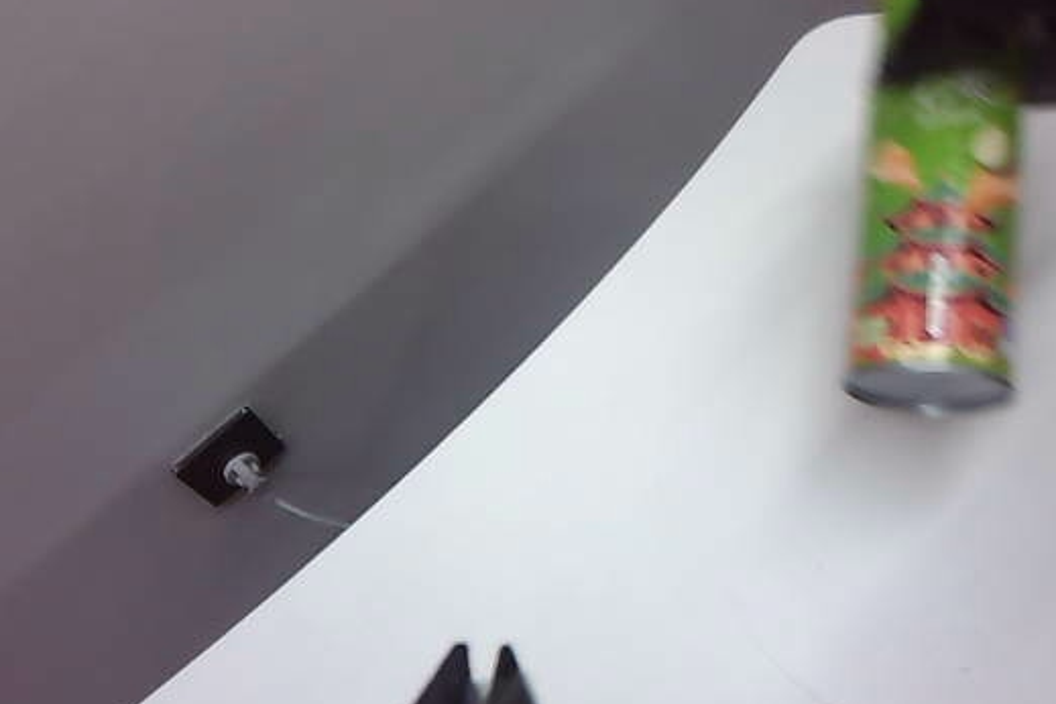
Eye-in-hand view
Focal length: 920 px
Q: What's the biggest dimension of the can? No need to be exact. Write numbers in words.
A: Six inches
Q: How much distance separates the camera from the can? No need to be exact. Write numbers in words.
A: Fifteen inches
